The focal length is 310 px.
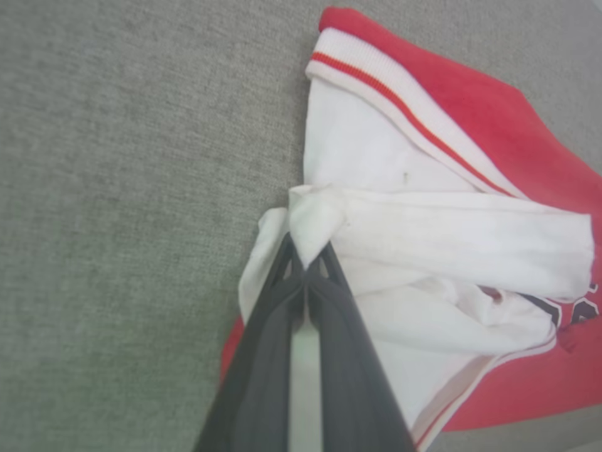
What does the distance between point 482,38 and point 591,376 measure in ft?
0.76

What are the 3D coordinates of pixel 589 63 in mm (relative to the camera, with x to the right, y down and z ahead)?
(249, -140, 234)

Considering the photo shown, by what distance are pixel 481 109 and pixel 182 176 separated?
0.468 feet

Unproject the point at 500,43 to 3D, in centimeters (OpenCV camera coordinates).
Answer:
(12.9, -11.9, 18.4)

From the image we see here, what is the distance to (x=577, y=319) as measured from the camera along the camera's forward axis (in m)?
0.19

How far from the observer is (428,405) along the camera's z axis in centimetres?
13.8

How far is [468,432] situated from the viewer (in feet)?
0.52

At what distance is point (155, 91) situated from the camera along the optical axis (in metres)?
0.10

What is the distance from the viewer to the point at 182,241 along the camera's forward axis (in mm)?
105

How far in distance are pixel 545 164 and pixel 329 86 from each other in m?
0.15

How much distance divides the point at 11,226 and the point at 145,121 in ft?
0.16

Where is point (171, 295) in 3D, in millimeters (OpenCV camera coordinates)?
(-43, 23, 104)

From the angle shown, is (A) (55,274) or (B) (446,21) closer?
(A) (55,274)

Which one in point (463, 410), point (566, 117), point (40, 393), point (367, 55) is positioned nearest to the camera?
point (40, 393)

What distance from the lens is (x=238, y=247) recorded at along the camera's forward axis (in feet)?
0.37

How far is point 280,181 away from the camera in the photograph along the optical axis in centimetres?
11.8

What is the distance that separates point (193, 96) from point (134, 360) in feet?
0.29

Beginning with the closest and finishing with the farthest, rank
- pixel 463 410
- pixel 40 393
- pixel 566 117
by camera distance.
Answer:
pixel 40 393, pixel 463 410, pixel 566 117

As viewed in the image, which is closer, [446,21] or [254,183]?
[254,183]

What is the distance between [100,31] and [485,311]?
0.594 feet

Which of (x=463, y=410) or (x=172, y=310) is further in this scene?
(x=463, y=410)

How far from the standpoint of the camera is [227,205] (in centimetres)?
11.1

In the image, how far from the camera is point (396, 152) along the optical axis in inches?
5.02
